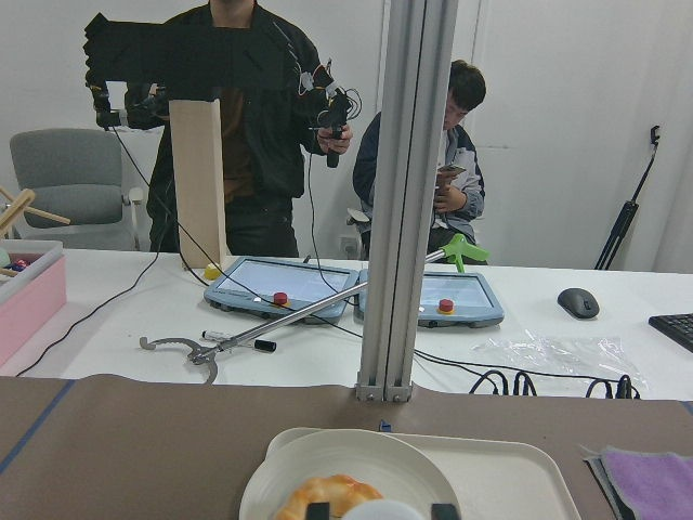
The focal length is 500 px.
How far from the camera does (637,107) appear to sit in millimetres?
2410

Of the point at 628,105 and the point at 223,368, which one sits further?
the point at 628,105

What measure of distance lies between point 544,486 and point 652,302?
851 mm

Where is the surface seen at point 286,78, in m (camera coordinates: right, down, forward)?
(-0.131, -0.399, 1.091)

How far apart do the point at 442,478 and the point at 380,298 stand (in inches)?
7.80

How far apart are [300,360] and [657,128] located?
2380 millimetres

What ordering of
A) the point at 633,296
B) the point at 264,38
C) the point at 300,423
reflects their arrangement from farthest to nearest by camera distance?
the point at 633,296
the point at 264,38
the point at 300,423

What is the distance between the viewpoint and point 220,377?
832mm

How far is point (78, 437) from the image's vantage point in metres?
0.55

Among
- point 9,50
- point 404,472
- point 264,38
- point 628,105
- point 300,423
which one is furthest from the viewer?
point 628,105

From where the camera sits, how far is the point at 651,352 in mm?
974

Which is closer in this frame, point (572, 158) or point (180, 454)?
point (180, 454)

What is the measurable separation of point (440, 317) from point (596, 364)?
293mm

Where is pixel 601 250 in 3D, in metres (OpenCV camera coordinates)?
(1.352, -0.064, 2.677)

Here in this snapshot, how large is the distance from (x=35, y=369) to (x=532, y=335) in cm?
90.4

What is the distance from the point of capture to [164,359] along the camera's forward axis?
875 mm

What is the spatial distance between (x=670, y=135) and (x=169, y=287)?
236.5 cm

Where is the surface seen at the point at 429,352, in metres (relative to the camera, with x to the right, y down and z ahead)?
(0.152, 0.166, 0.931)

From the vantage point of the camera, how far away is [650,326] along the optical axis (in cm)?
107.2

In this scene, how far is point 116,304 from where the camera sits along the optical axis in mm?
1048

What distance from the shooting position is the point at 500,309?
103.8cm

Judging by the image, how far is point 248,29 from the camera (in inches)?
41.10

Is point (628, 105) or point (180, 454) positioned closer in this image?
point (180, 454)
